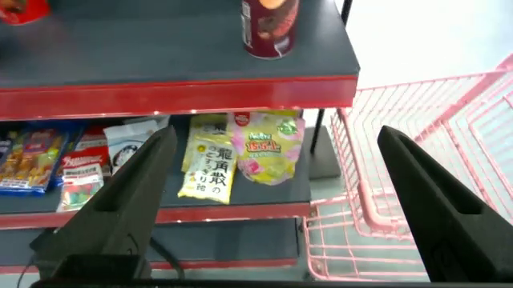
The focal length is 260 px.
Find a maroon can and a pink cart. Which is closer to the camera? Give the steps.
Maroon can: pixel (269, 15), depth ≈ 27.4 cm
Pink cart: pixel (451, 111), depth ≈ 66.4 cm
Comparison: 27.4 < 66.4
Answer: maroon can
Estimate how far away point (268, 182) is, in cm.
66.6
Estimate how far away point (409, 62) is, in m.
1.74
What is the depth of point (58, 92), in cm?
31.2
